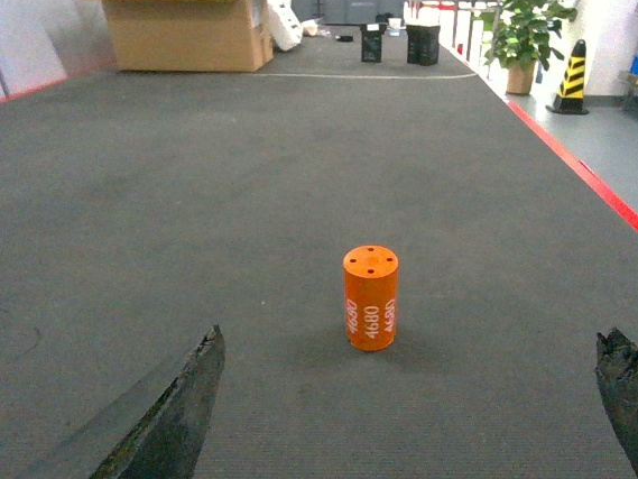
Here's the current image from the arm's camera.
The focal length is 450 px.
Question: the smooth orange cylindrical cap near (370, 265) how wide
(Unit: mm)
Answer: Best guess: 40 mm.

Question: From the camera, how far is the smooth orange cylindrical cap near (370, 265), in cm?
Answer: Approximately 35.3 cm.

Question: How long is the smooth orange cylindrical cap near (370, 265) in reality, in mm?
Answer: It measures roughly 87 mm.

